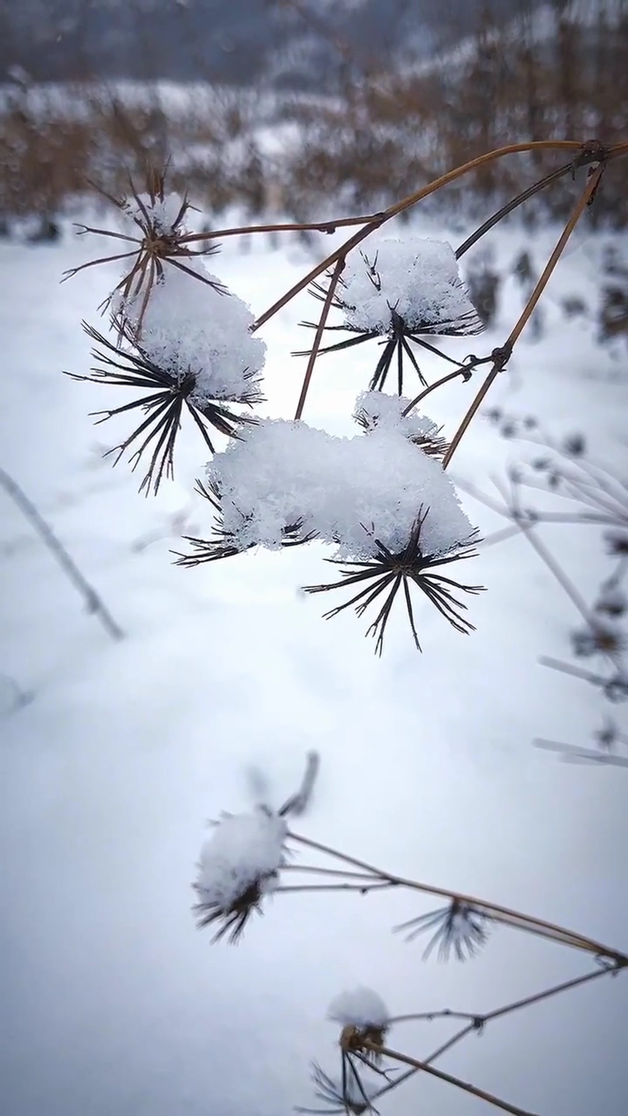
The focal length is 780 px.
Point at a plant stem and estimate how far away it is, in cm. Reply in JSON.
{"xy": [319, 335], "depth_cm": 13.6}
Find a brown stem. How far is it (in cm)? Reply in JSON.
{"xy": [409, 203], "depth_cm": 12.4}
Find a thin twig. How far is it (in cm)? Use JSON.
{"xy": [525, 314], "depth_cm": 12.6}
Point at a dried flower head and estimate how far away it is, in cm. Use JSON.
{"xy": [162, 402], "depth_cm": 12.6}
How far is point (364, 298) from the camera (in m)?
0.14
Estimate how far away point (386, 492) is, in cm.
12.1
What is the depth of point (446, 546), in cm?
12.0
